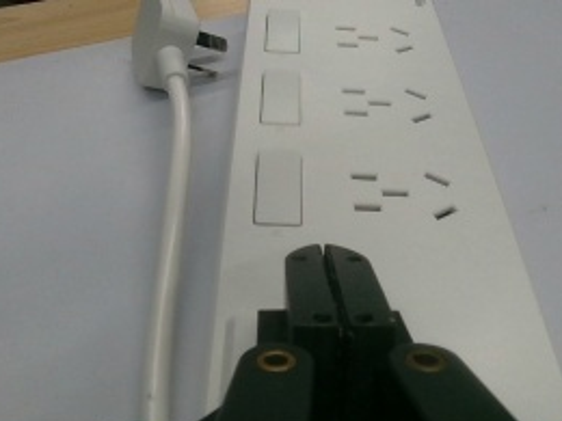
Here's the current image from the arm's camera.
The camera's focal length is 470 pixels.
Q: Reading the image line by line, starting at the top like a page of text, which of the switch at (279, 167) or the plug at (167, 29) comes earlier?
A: The plug.
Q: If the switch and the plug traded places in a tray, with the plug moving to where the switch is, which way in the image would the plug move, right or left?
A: Right.
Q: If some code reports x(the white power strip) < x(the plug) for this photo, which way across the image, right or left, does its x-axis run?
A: Left.
